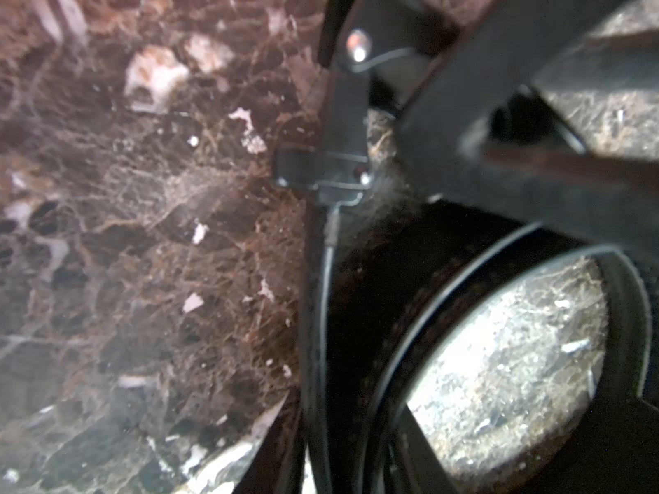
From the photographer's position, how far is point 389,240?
0.091 metres

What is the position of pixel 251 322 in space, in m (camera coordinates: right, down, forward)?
(-0.024, 0.022, 0.089)

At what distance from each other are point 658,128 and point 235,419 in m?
0.184

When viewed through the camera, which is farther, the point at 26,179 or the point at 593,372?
the point at 593,372

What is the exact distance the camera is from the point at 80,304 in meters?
0.080

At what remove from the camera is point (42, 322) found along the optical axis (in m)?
0.080

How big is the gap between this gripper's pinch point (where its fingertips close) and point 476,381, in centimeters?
5.5

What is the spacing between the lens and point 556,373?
0.115 m

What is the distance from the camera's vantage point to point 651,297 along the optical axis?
10.0cm

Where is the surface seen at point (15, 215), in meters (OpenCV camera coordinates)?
(-0.079, -0.007, 0.074)

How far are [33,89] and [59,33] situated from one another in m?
0.014

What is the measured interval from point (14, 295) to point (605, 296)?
7.92 inches

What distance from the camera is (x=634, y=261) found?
0.312 ft

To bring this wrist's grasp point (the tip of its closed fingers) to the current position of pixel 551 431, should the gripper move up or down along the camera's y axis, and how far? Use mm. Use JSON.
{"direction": "down", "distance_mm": 29}

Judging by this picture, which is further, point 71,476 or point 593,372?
point 593,372

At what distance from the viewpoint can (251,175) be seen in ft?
0.264

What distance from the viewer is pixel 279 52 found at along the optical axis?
75 mm

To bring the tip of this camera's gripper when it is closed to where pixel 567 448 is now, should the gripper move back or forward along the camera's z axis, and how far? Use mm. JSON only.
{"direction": "forward", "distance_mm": 27}

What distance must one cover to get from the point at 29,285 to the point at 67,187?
0.027 m

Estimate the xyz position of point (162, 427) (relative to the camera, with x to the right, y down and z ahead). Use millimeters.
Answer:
(-52, 53, 91)

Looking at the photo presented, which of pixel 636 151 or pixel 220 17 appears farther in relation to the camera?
pixel 636 151

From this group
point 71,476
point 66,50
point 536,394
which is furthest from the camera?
point 536,394

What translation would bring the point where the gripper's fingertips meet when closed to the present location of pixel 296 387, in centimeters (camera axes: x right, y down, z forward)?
(-1.5, -0.6, -0.4)

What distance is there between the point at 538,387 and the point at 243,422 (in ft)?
0.391

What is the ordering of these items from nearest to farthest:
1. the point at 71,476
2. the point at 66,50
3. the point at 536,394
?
1. the point at 66,50
2. the point at 71,476
3. the point at 536,394

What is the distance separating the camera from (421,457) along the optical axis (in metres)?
0.063
